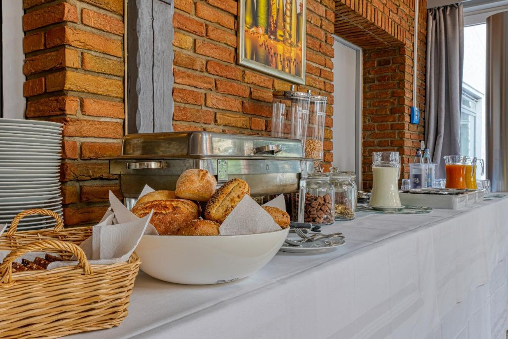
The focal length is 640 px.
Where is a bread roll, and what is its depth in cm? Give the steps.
Pixel: (168, 214)
Edges: (132, 212), (199, 214)
Size in the image = √((199 - 132)² + (214 - 212)²) = 67 px
Real size ≈ 14.0 cm
Depth = focal length · real size / size in the image = 640 · 14.0 / 67 = 133.7 cm
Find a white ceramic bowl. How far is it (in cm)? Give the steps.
Pixel: (207, 256)
Edges: (141, 260), (279, 248)
Size in the image = √((279 - 141)² + (260 - 248)²) = 139 px
Real size ≈ 27.3 cm
Depth = focal length · real size / size in the image = 640 · 27.3 / 139 = 125.7 cm
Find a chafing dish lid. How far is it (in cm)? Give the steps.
Pixel: (207, 146)
Edges: (122, 145), (301, 148)
Size in the image = √((301 - 122)² + (148 - 145)²) = 179 px
Real size ≈ 54.1 cm
Depth = focal length · real size / size in the image = 640 · 54.1 / 179 = 193.4 cm
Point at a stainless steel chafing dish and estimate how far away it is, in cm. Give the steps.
Pixel: (212, 157)
Edges: (110, 159), (312, 162)
Size in the image = √((312 - 110)² + (162 - 159)²) = 202 px
Real size ≈ 60.5 cm
Depth = focal length · real size / size in the image = 640 · 60.5 / 202 = 191.7 cm
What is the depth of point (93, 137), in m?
2.184
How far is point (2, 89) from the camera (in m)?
2.155
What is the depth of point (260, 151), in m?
2.030
